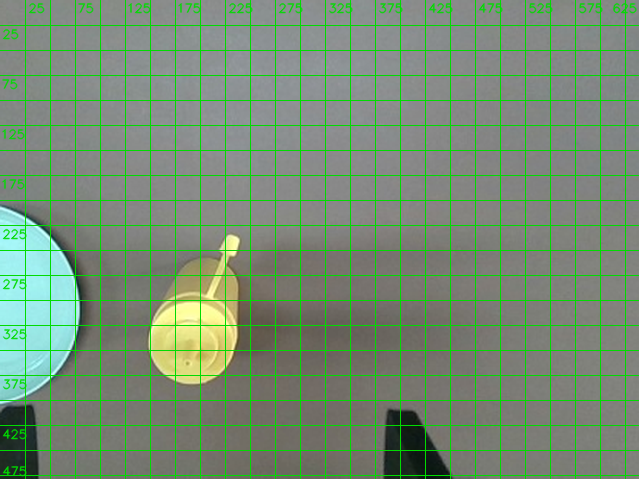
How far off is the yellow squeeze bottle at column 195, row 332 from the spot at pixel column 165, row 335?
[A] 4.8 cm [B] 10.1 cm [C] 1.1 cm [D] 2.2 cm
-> D
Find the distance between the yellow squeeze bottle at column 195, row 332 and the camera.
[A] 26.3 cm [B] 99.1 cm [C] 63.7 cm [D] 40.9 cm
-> D
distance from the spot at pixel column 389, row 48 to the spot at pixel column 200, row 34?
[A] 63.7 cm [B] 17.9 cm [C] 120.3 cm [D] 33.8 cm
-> B
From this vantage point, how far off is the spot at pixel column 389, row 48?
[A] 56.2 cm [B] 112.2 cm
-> A
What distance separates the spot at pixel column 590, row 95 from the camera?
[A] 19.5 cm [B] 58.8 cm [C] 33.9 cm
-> B
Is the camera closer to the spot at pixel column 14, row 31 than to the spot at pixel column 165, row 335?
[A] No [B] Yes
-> A
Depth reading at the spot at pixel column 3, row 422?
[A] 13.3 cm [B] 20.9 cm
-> A
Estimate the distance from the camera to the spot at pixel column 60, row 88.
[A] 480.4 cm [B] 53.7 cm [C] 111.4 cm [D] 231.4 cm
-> B
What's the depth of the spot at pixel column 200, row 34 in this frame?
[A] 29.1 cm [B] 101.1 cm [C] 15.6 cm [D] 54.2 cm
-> D
